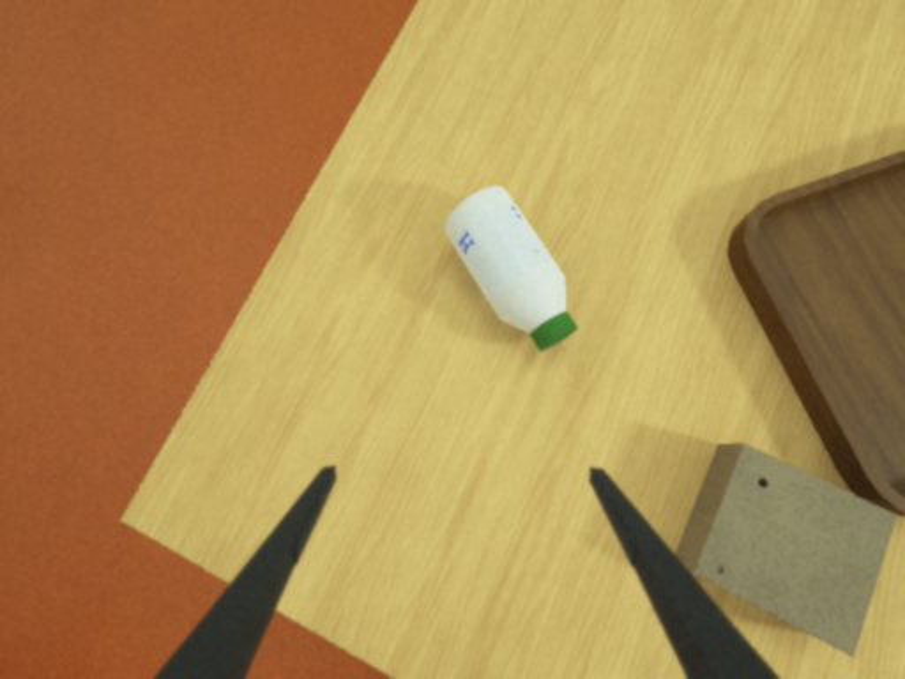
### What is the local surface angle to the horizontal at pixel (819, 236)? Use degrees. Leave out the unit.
0

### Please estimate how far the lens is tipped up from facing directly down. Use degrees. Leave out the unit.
14

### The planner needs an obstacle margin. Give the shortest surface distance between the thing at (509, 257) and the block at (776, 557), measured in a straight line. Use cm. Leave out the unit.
12.1

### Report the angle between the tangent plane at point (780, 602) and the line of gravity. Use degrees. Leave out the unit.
90

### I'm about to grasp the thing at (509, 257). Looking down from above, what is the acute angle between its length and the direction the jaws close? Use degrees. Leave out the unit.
60

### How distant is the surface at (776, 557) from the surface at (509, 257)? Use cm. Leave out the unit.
23.7

